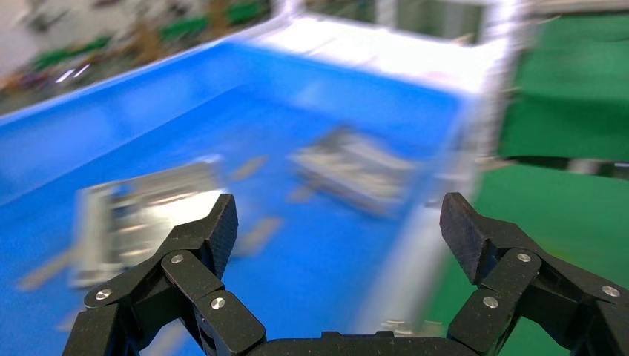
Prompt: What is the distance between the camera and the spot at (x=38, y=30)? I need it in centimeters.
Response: Roughly 211.9cm.

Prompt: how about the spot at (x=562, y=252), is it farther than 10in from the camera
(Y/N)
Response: Y.

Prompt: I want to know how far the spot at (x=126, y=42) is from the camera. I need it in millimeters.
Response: Roughly 2401mm.

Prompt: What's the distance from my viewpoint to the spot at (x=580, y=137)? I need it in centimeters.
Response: Roughly 98.7cm.

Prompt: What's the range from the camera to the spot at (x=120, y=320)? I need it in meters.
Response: Roughly 0.089m.

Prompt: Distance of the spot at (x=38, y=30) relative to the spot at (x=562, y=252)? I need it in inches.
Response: Roughly 116.7in.

